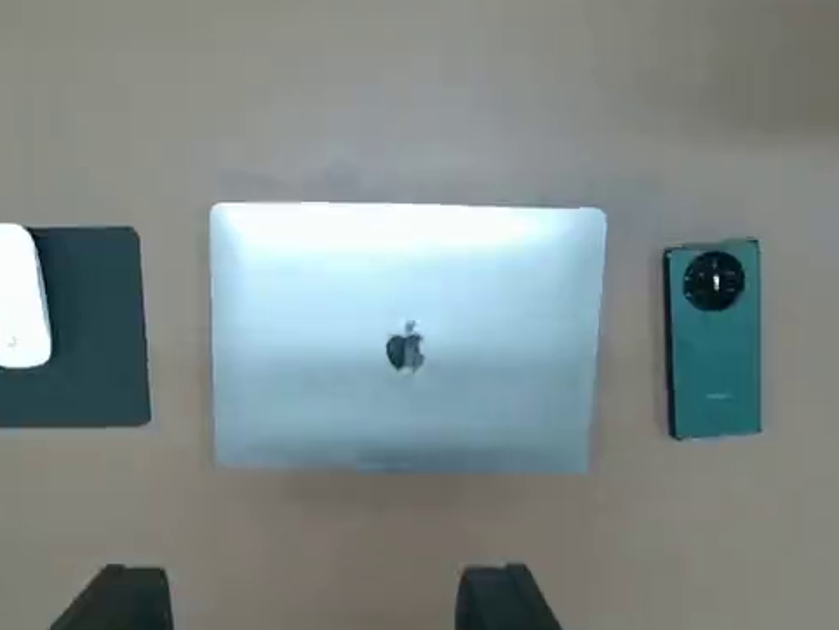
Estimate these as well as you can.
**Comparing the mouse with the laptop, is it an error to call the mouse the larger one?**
yes

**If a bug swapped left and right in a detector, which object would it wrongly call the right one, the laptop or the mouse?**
the mouse

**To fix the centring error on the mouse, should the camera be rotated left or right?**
left

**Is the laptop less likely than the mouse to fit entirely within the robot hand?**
yes

